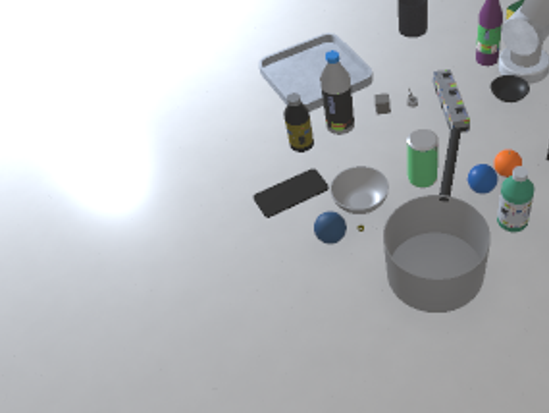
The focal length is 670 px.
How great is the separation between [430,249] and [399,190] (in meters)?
0.180

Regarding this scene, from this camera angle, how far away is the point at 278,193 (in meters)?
1.497

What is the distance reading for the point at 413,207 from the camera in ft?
4.259

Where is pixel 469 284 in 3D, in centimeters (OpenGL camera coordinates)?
(35.3, -14.3, -119.1)

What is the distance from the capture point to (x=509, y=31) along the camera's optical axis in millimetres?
1553

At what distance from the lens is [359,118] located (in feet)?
5.345

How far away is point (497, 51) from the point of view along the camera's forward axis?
1663mm

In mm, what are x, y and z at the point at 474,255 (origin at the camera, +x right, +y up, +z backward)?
(400, -99, -1307)

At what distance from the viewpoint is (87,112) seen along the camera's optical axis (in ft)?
5.870

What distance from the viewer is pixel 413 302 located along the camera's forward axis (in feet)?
4.075

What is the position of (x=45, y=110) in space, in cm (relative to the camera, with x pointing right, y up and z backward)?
(-55.9, 23.9, -181.7)

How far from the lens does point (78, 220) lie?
1548 millimetres

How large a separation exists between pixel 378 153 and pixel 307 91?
0.950ft

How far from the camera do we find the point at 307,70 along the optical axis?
1776mm
